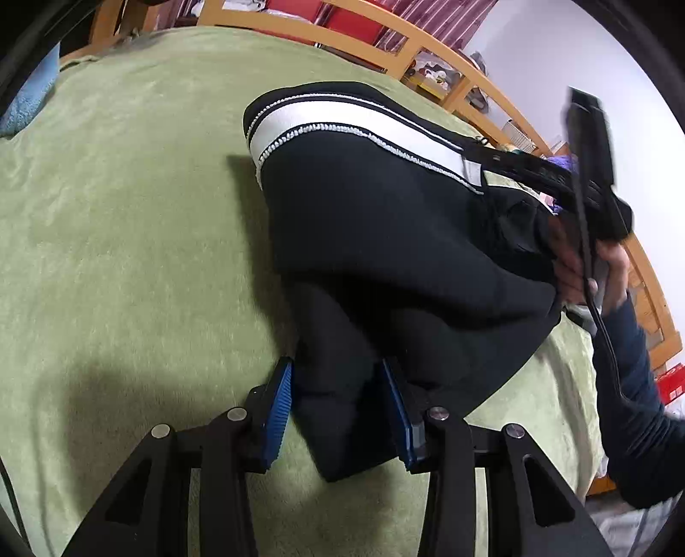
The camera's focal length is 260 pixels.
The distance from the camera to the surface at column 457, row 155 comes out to 20.5 centimeters.
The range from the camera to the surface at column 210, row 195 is 15.4 centimeters.
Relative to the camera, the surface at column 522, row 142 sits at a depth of 104.6 centimeters.
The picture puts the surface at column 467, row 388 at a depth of 13.8 centimeters.
